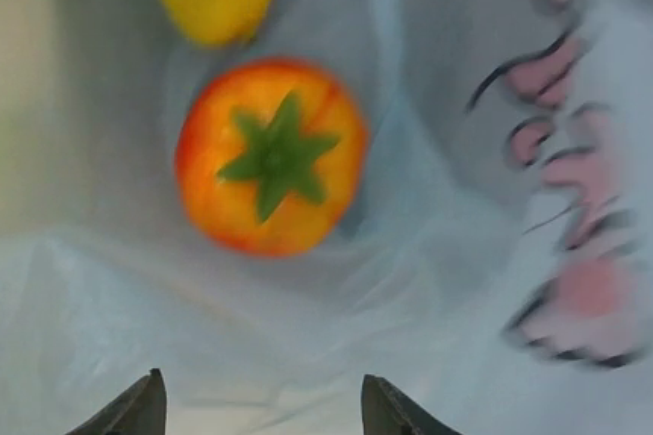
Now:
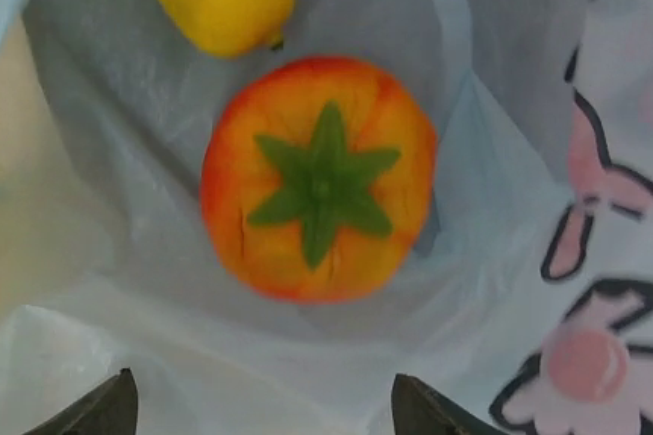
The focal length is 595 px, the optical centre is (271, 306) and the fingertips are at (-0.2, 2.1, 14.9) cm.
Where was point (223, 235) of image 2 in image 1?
[193, 187]
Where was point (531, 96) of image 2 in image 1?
[444, 117]
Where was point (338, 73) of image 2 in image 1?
[298, 74]
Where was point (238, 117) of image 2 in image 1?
[218, 91]
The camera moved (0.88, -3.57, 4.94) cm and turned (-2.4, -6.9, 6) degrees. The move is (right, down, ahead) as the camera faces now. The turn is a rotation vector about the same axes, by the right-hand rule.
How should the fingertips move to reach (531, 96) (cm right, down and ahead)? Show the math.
In image 1: (444, 117)
Lens distortion: small
Corrected for the turn = (444, 117) rotated by (2.4, 6.9, -6) degrees = (504, 58)
Parallax in y = 58 - 96 = -38 px
Pixels from centre = 58 - 306 = -248 px
Depth = (focal length · move down - pixels from centre · move ahead) / parallax = (595 · (-3.57) - (-248) · 4.94) / (-38) = (-2124.15 - (-1225.12)) / (-38) = -899.03 / (-38) = 23.7 cm
Right of the camera = (x - centre x) · depth / focal length = (531 - 271) · 23.7 / 595 = 10.4 cm
Down from the camera = (y - centre y) · depth / focal length = (96 - 306) · 23.7 / 595 = -8.4 cm
From the fingertips = (right, down, depth) - fingertips = (10.4, -8.4, 23.7) - (-0.2, 2.1, 14.9) = (10.6, -10.5, 8.8) cm
Between the fingers? no
